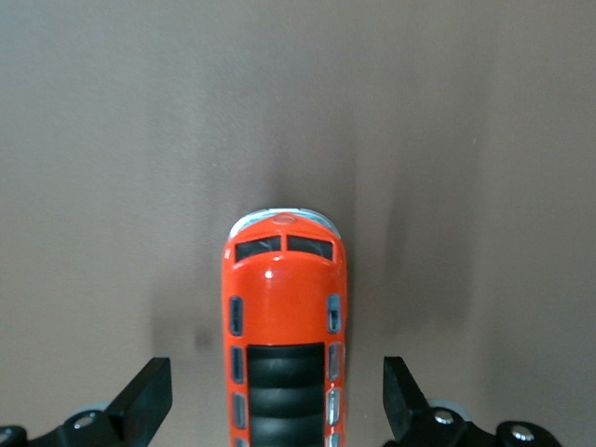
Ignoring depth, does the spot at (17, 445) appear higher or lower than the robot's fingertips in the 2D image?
Lower

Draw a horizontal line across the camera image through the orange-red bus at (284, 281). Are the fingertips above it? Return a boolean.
False

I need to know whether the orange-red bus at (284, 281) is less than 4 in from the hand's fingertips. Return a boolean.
True

